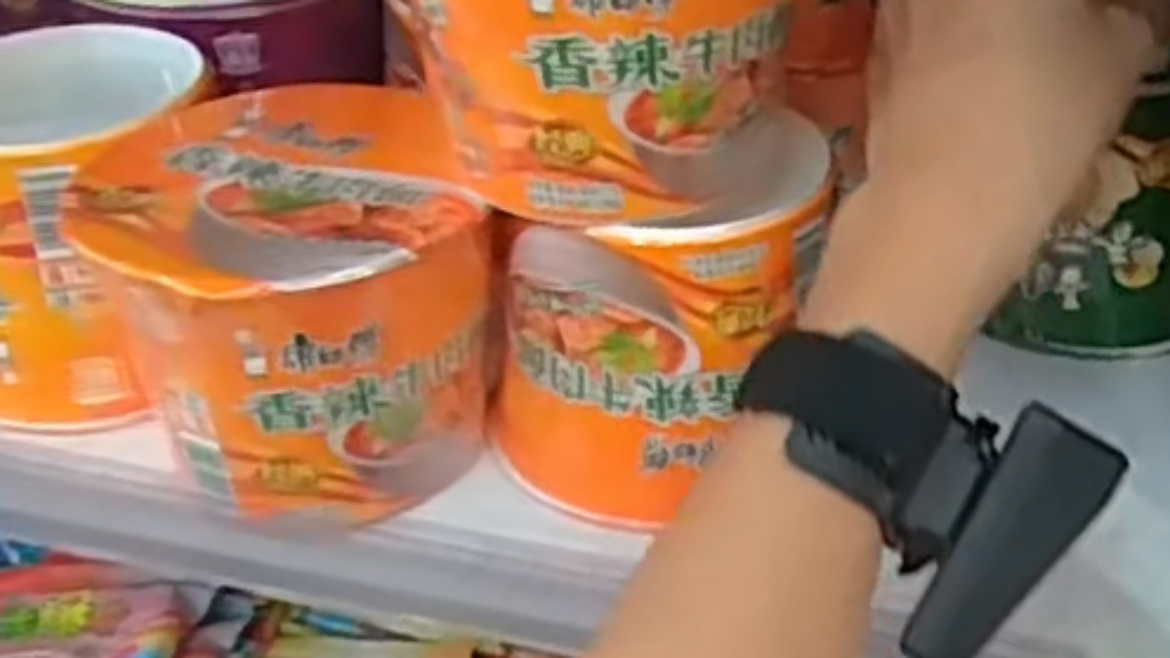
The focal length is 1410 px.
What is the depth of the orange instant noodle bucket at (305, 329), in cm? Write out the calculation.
Edge pixels: (276, 86), (276, 518)
Real size: about 14.1 cm
Size in the image = 518 - 86 = 432 px
Depth = focal length * real size / size in the image = 1410 * 14.1 / 432 = 46.0 cm
